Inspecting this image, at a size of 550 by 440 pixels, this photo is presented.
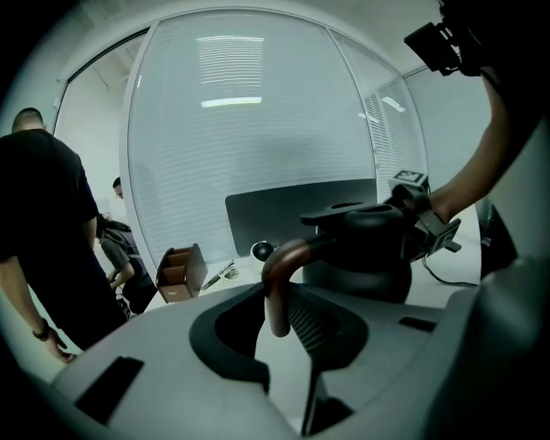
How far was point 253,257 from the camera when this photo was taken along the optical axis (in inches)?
12.73

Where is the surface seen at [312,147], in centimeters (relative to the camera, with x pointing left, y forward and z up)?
(-16.3, 52.2, 32.4)

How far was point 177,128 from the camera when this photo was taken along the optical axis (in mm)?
349

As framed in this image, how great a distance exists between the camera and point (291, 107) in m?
0.465

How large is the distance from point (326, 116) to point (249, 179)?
1.636 feet

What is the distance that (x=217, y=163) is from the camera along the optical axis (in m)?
0.432

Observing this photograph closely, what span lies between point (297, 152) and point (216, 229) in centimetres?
45.5

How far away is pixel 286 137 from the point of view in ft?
1.598

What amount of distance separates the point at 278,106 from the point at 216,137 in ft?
0.955

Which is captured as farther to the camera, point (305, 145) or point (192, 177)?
point (305, 145)

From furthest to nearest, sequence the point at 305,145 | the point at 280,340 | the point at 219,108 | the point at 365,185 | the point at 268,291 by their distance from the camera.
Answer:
the point at 365,185, the point at 305,145, the point at 219,108, the point at 280,340, the point at 268,291

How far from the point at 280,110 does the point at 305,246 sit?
0.607 metres

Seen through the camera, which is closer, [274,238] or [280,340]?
[280,340]

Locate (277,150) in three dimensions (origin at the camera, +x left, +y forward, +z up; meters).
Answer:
(-0.006, 0.487, 0.280)

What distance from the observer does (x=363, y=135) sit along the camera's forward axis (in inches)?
22.79

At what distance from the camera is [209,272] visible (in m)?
0.413

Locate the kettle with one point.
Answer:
[369,249]

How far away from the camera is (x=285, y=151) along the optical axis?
1.630 ft
